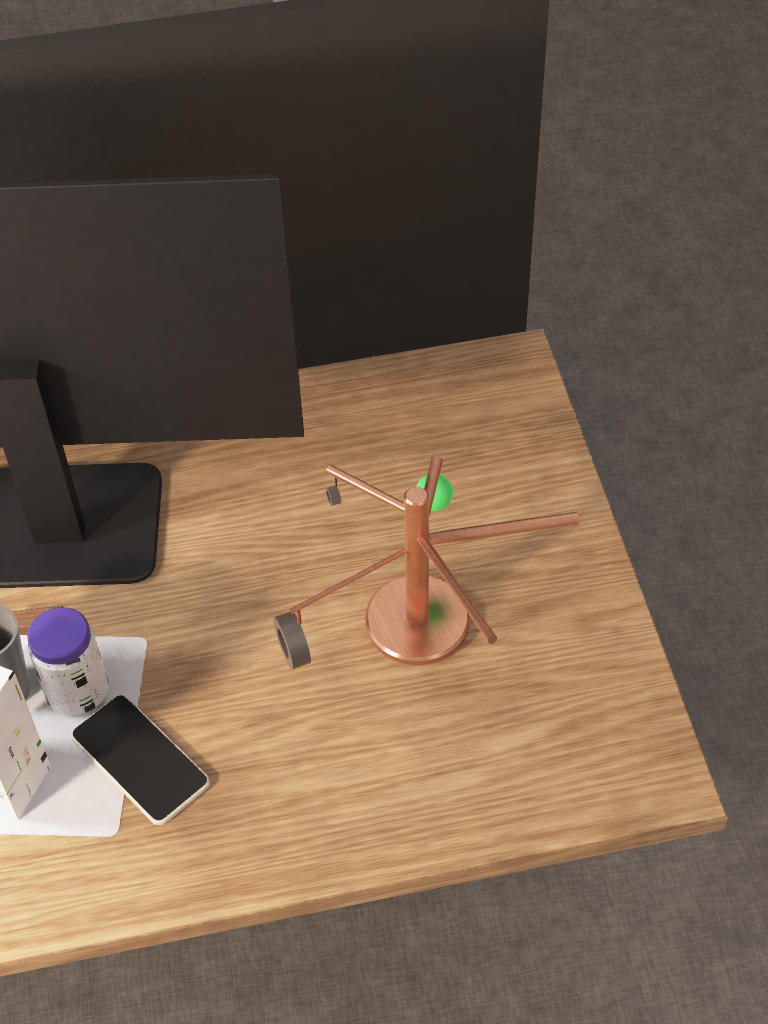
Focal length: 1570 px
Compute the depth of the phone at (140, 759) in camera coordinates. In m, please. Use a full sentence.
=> In camera coordinates, the phone at (140, 759) has a depth of 1.59 m.
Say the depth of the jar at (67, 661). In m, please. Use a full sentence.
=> The jar at (67, 661) lies at roughly 1.56 m from the camera.
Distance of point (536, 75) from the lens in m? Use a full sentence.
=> Point (536, 75) is at a depth of 1.79 m.
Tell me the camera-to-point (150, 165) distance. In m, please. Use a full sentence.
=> The z-distance from the camera to point (150, 165) is 1.78 m.
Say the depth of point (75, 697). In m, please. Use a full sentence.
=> Point (75, 697) sits 1.60 m from the camera.
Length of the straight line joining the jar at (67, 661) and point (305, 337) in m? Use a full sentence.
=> The jar at (67, 661) and point (305, 337) are 0.65 m apart.
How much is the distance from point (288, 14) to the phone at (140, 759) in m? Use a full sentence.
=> The straight-line distance between point (288, 14) and the phone at (140, 759) is 0.80 m.
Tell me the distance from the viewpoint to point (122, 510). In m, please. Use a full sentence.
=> Relative to the camera, point (122, 510) sits at a depth of 1.79 m.
